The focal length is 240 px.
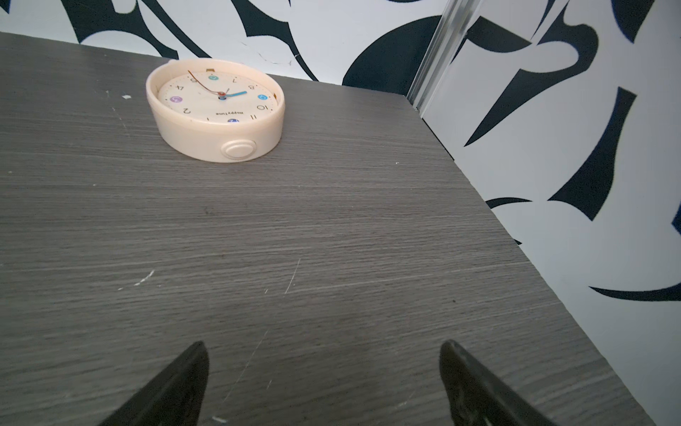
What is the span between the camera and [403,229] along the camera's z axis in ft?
0.761

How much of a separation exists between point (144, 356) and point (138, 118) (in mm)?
221

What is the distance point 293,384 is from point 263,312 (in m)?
0.042

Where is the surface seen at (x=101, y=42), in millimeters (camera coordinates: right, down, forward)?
(-311, -215, 324)

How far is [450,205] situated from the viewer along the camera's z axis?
0.273 metres

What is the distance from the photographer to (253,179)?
0.224 metres

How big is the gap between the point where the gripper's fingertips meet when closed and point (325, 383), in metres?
0.060

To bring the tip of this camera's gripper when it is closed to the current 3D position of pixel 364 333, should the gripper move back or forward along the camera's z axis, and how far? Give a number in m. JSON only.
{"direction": "forward", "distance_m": 0.066}

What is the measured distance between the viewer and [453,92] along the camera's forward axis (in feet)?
1.349

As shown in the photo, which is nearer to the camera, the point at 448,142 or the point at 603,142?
the point at 603,142

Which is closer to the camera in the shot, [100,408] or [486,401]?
[486,401]

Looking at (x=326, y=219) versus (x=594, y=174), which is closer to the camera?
(x=326, y=219)

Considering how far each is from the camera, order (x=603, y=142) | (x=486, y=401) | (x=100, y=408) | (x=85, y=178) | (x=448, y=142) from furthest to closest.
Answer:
1. (x=448, y=142)
2. (x=603, y=142)
3. (x=85, y=178)
4. (x=100, y=408)
5. (x=486, y=401)

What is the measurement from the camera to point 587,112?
0.248 metres

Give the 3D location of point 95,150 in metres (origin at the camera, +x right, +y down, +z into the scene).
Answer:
(-0.202, -0.049, 0.204)

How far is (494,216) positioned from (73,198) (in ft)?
1.279

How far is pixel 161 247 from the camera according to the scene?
16.4 cm

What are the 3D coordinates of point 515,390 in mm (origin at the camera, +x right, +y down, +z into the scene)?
(127, 115, 164)

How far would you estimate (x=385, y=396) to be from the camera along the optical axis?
0.140 m

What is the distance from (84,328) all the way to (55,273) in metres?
0.040

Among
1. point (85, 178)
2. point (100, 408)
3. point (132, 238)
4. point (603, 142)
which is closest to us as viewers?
point (100, 408)

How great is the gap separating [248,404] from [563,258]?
1.143 ft

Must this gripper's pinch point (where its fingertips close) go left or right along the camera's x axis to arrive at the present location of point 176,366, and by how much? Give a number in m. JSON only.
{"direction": "left", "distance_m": 0.050}

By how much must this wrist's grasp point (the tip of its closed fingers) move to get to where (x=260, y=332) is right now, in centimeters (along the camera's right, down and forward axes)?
(-4.2, 1.8, 5.1)

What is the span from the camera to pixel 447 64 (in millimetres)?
417

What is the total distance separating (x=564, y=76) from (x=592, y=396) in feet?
0.956

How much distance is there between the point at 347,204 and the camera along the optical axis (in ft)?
0.768
